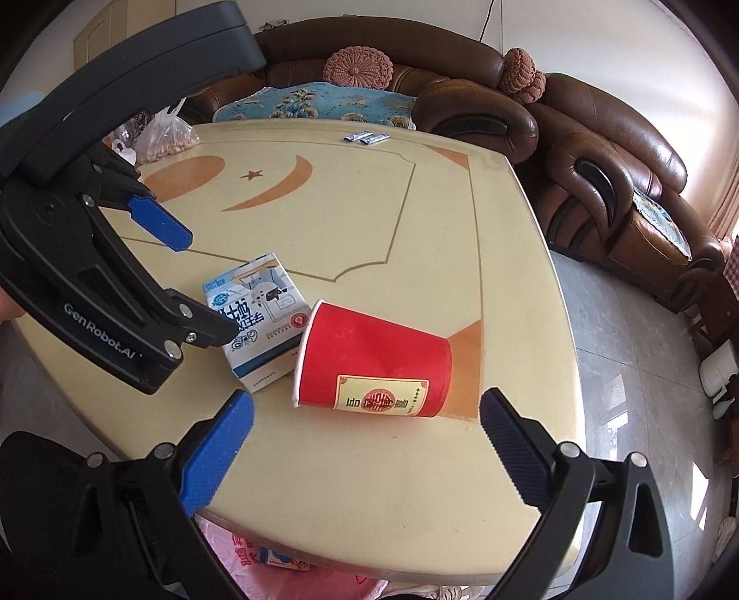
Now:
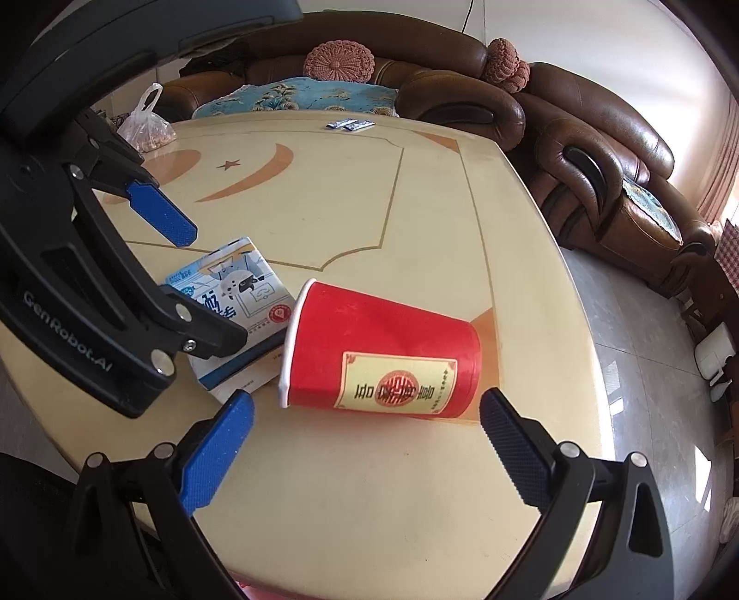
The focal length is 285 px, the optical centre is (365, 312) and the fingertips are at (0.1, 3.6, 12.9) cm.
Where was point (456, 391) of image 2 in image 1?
[426, 403]
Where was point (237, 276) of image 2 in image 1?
[264, 287]
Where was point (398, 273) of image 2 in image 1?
[399, 287]
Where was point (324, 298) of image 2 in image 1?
[328, 320]
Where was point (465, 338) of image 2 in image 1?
[439, 360]
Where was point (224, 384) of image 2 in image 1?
[251, 374]
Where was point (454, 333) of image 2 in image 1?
[429, 356]
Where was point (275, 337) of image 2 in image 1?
[294, 339]
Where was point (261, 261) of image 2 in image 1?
[284, 275]
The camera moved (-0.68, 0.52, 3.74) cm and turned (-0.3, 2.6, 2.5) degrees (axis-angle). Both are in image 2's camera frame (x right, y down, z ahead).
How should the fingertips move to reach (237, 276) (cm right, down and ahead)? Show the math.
In image 1: (264, 287)
Lens distortion: too large to triangulate
Depth by eye ~ 15.1 cm
Right of the camera ~ -7.4 cm
Down from the camera ~ -2.1 cm
Offset = (right, down, depth) - fingertips = (-7.4, -2.1, 15.1) - (0.1, 3.6, 12.9) = (-7.5, -5.7, 2.2) cm
Between the fingers? no
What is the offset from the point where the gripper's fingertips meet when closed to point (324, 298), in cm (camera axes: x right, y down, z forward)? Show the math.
In image 1: (328, 320)
Lens distortion: too large to triangulate
Depth by eye ~ 11.8 cm
Right of the camera = (x - centre x) * depth / focal length = (324 - 365) * 11.8 / 285 = -1.7 cm
Down from the camera = (y - centre y) * depth / focal length = (298 - 312) * 11.8 / 285 = -0.6 cm
Offset = (right, down, depth) - fingertips = (-1.7, -0.6, 11.8) - (0.1, 3.6, 12.9) = (-1.8, -4.2, -1.1) cm
Between the fingers? no
